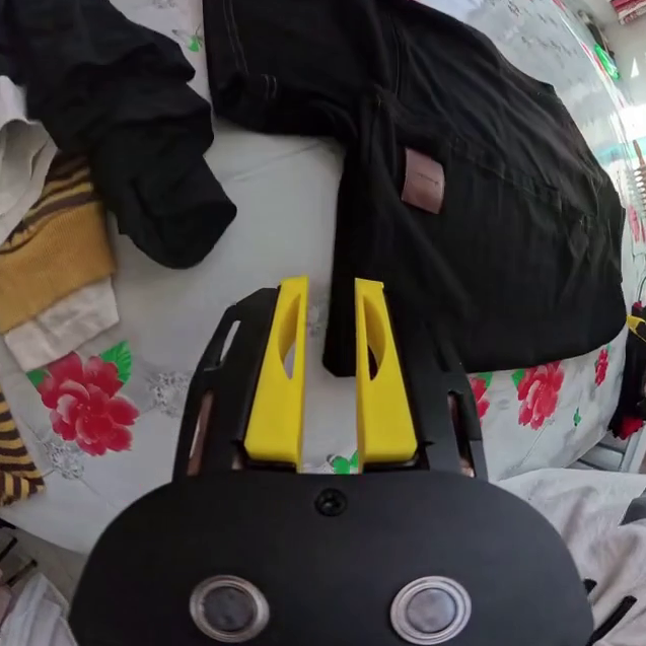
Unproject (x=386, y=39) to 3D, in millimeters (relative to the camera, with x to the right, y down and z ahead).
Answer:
(59, -268, 179)

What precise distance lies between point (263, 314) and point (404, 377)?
2.04 inches

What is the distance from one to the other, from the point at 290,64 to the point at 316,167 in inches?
3.71

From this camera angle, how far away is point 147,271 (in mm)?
155

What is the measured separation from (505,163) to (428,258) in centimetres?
16.7

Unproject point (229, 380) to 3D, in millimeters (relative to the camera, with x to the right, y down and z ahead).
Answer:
(-27, 17, 79)

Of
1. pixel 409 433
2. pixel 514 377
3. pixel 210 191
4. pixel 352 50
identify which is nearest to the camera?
pixel 409 433

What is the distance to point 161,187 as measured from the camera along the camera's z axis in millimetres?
133

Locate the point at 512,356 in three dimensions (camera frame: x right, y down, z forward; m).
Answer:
(0.196, 0.040, 0.258)

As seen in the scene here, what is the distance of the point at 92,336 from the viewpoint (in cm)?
14.4

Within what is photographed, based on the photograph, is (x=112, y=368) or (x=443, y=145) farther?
(x=443, y=145)

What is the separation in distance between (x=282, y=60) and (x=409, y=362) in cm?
23.4

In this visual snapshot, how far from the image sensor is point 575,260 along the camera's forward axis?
0.971 ft

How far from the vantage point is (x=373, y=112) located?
0.593 feet

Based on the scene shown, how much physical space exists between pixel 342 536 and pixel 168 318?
159mm

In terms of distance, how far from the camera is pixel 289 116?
0.534ft

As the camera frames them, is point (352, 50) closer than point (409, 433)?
No

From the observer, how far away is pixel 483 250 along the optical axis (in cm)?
23.4

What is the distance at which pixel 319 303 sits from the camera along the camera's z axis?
192mm

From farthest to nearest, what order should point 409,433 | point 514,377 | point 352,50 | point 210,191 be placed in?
point 514,377
point 352,50
point 210,191
point 409,433

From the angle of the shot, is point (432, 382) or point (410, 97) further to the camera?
point (410, 97)

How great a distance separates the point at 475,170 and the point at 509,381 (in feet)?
0.747

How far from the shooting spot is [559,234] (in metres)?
0.279
